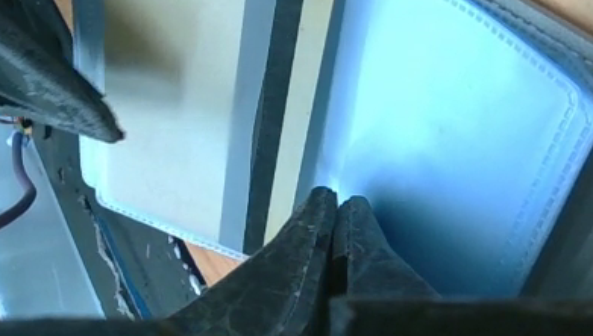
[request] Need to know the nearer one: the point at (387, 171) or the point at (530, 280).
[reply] The point at (530, 280).
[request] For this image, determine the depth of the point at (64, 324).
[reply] Approximately 36 millimetres.
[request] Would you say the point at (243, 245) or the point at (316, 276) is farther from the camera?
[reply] The point at (243, 245).
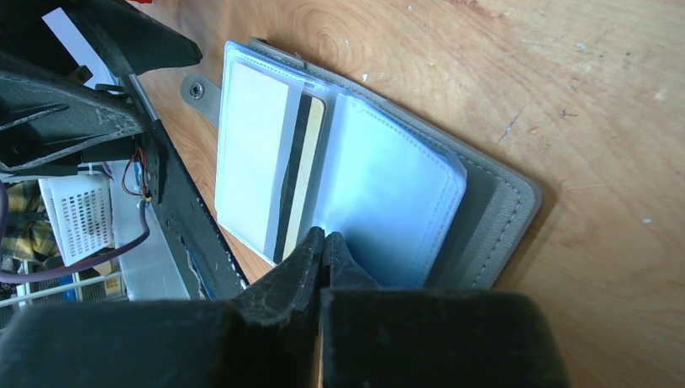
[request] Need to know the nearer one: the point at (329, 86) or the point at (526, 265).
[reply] The point at (526, 265).
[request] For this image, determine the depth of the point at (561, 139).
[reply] Approximately 84 millimetres.
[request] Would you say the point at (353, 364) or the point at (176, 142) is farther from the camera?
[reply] The point at (176, 142).
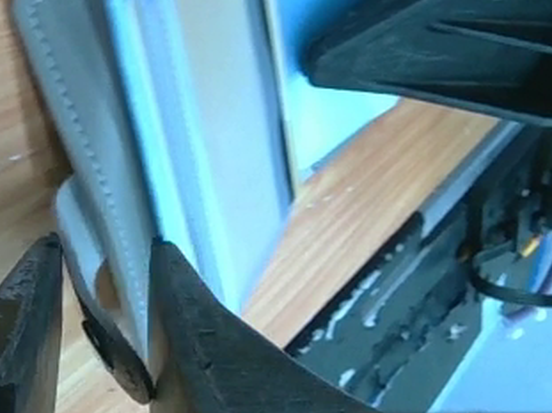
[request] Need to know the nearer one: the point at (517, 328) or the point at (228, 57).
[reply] The point at (228, 57).
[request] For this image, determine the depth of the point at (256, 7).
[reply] Approximately 196 millimetres.
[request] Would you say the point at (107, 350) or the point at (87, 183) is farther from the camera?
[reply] The point at (107, 350).
